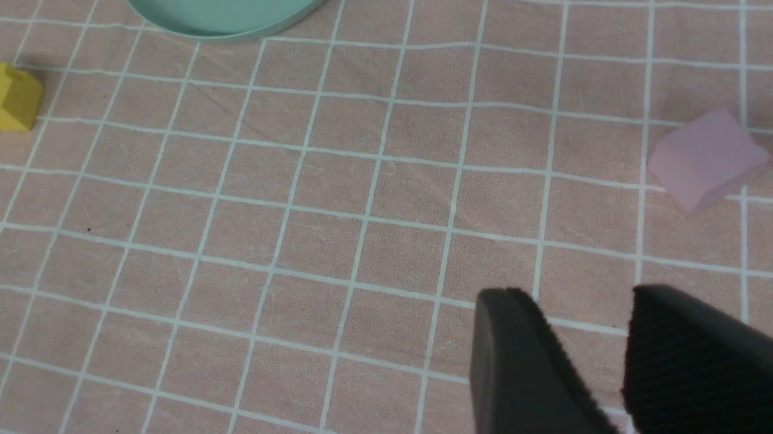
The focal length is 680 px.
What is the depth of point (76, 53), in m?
0.51
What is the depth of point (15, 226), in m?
0.46
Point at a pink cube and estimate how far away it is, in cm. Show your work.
Location: (707, 161)
Endpoints: (681, 127), (733, 192)
Span in pixels = √((733 − 681)² + (192 − 127)²) = 83 px
Physical span ≈ 4.1 cm
Distance = focal length × physical span ÷ span in pixels = 680 × 4.1 ÷ 83 = 33.6 cm
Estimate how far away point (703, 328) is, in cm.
9.7
